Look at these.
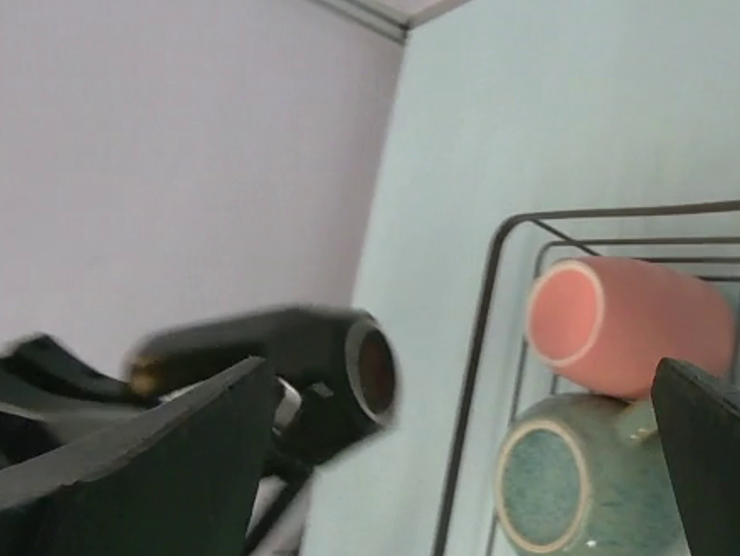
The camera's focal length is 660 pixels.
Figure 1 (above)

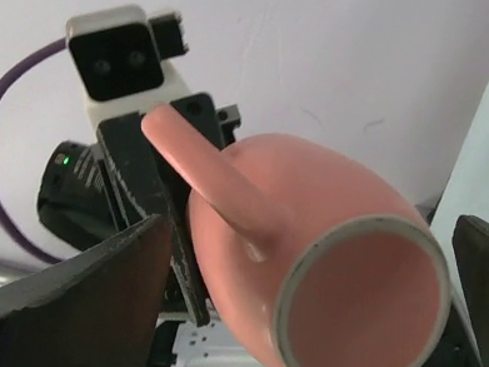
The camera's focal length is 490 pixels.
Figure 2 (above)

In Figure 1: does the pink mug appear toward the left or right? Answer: right
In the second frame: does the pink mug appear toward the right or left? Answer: right
